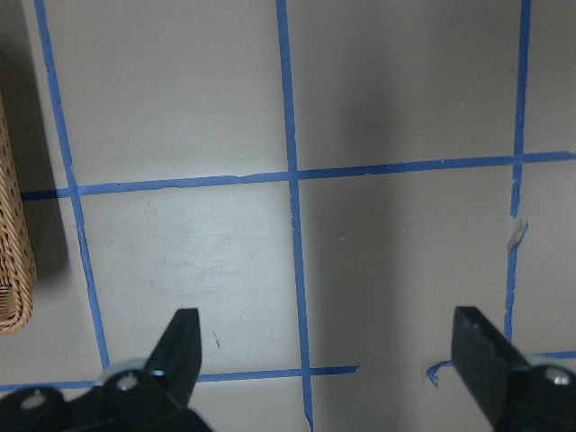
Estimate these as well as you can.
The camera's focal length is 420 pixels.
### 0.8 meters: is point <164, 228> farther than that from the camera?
No.

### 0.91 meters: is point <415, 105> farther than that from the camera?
No.

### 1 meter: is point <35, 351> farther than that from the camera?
No.

